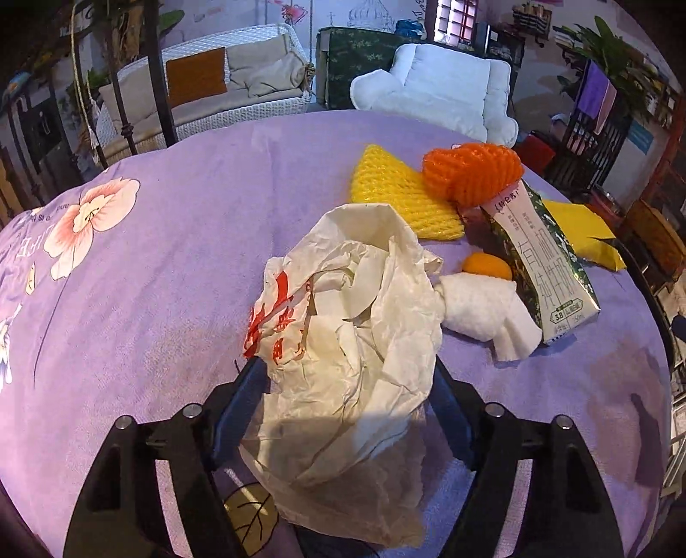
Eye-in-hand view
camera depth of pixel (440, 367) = 3.7 inches
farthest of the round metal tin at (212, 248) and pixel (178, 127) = No round metal tin in this image
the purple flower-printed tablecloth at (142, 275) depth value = 5.9 inches
